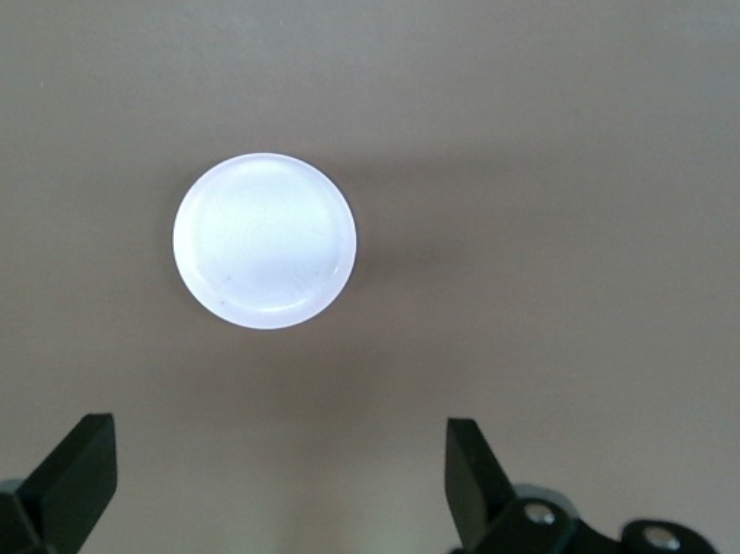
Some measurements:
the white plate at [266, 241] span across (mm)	186
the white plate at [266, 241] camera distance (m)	0.585
